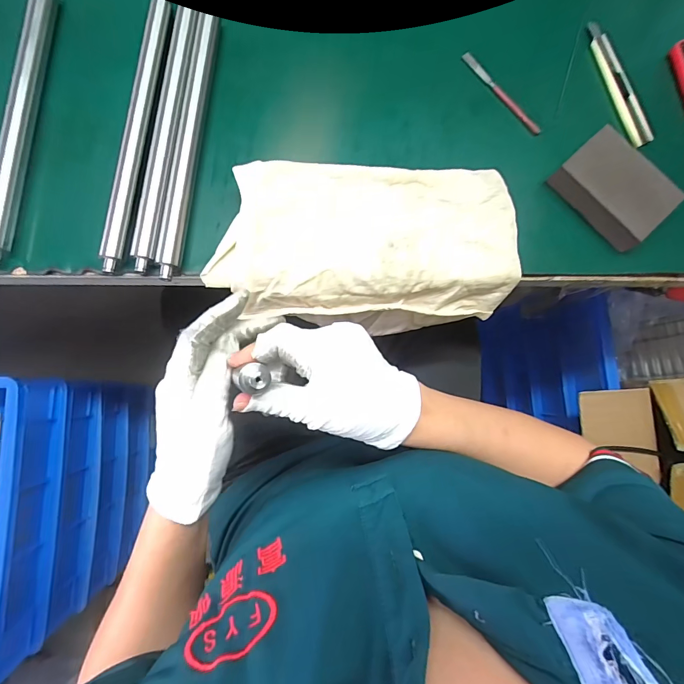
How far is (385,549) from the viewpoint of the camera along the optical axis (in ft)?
0.679

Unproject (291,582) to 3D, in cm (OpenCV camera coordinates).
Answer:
(-2.7, 13.1, 20.4)

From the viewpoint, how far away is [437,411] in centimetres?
27.6

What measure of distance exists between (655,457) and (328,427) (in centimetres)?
51.4

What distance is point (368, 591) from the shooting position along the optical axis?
192 mm

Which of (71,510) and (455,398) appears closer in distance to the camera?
(455,398)

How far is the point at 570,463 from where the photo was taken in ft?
0.954

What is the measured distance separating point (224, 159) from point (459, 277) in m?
0.231

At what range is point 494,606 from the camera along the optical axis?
0.164 metres

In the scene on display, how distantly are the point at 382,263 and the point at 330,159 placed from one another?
110 millimetres

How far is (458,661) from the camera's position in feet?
0.539

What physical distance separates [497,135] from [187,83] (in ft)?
0.928

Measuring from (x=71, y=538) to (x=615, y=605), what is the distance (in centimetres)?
78.4

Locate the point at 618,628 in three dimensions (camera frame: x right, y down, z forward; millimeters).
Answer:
(104, 108, 140)

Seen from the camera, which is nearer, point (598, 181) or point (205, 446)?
point (205, 446)

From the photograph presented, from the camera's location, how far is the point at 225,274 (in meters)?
0.310

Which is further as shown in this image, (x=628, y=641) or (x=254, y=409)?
(x=254, y=409)

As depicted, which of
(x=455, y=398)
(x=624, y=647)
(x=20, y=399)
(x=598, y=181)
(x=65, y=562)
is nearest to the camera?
(x=624, y=647)

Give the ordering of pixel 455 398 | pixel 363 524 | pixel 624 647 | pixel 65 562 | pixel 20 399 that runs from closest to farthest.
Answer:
pixel 624 647 → pixel 363 524 → pixel 455 398 → pixel 20 399 → pixel 65 562

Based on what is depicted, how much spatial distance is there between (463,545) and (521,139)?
1.150ft

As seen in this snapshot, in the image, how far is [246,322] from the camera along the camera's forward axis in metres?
0.260

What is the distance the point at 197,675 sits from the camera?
0.582 feet

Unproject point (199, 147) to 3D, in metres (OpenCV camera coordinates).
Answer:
(-0.124, -0.169, 0.324)
